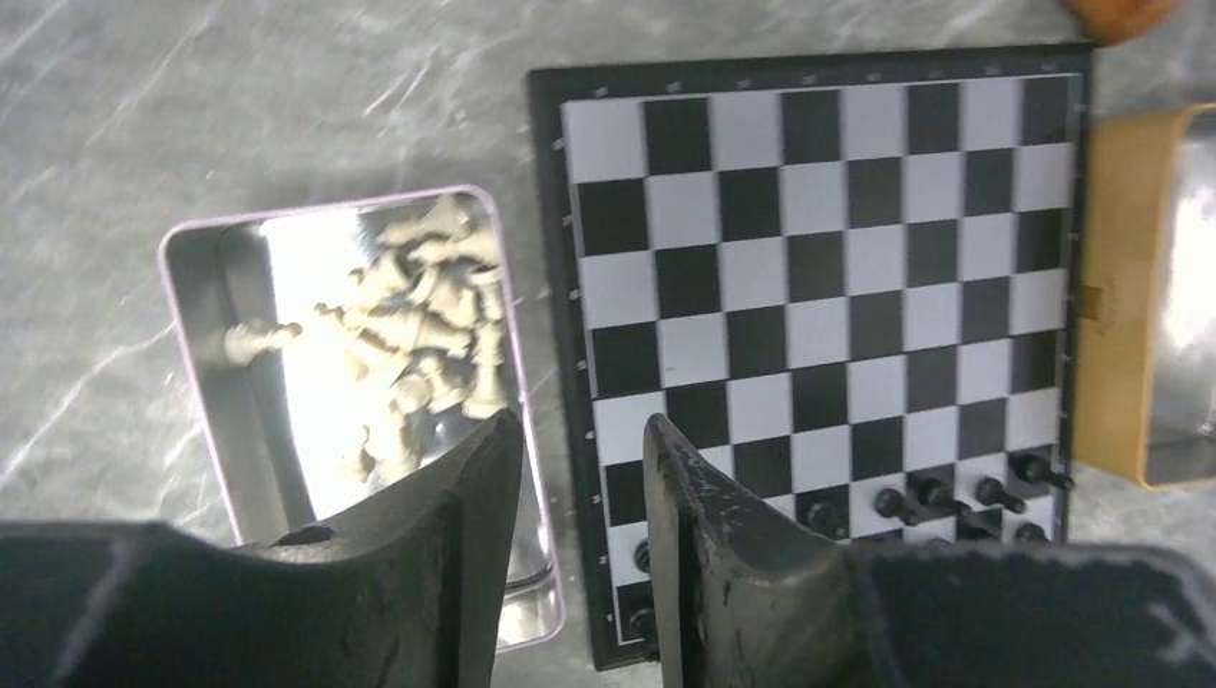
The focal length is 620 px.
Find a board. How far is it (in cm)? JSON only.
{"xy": [812, 208], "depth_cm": 28.6}
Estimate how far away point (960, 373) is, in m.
0.32
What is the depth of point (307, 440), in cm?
27.3
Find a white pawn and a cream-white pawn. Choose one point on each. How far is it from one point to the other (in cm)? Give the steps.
White pawn: pixel (483, 278), depth ≈ 26.2 cm
Cream-white pawn: pixel (445, 222), depth ≈ 25.5 cm
Offset across the image ≈ 2.7 cm
Depth offset = 26.2 − 25.5 = 0.7 cm
Total distance = √(offset across the image² + depth offset²) = √(2.7² + 0.7²) = 2.8 cm
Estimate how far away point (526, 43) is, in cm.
26.4
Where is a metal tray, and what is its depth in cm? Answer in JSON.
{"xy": [255, 265], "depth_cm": 25.6}
